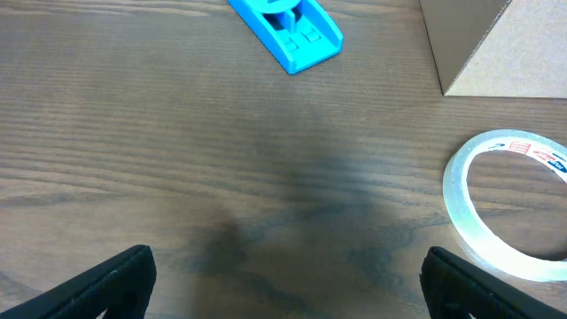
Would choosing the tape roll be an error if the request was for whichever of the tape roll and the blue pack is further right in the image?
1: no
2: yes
1
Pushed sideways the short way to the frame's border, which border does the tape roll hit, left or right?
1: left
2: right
2
